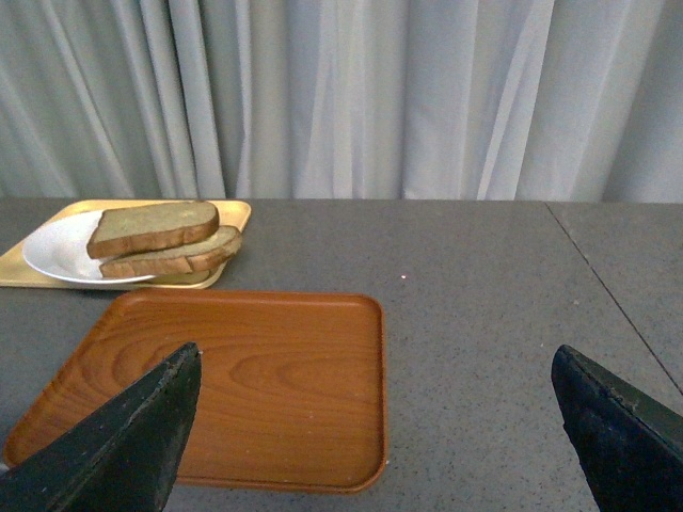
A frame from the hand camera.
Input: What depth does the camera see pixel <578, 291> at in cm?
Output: 50.9 centimetres.
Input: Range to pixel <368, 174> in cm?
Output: 70.0 centimetres.
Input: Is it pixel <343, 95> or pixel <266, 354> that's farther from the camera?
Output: Pixel <343, 95>.
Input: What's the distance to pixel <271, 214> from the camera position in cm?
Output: 68.6 centimetres.
